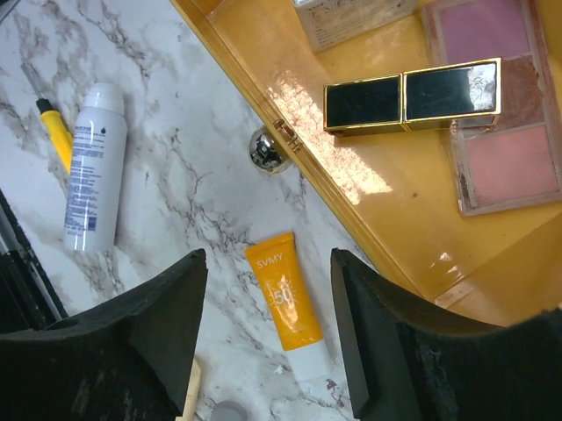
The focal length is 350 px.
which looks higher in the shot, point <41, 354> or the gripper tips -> The gripper tips.
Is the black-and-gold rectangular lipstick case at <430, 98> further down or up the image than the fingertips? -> Up.
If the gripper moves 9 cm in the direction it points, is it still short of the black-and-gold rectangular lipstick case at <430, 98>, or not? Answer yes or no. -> No.
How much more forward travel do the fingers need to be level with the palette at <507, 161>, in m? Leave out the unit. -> 0.038
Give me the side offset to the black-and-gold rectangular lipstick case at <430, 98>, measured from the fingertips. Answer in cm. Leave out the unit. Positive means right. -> 6.8
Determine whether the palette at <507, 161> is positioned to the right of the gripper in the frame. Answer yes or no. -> Yes.
